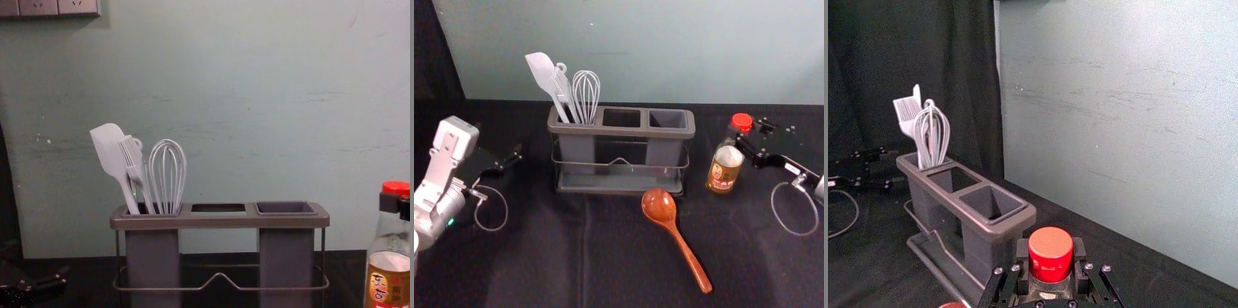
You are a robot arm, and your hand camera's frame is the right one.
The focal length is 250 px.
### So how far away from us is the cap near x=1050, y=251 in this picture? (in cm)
Somewhere near 13.7 cm.

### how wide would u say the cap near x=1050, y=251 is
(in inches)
1.0 in

